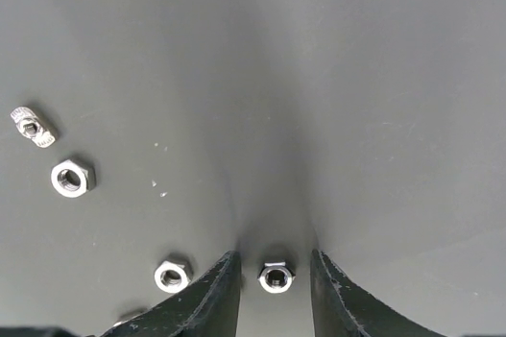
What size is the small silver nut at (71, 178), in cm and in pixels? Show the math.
Real size: about 1.6 cm
Edge pixels: (54, 187), (92, 168)
Size in the image = sqrt((92 - 54)^2 + (187 - 168)^2) = 42 px
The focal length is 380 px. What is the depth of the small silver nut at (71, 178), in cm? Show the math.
Distance = focal length * real size / size in the image = 380 * 1.6 / 42 = 14.5 cm
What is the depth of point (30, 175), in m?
0.141
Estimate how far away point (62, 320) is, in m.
0.165
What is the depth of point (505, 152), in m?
0.133
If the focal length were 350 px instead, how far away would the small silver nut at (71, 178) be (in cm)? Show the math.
Distance = focal length * real size / size in the image = 350 * 1.6 / 42 = 13.3 cm
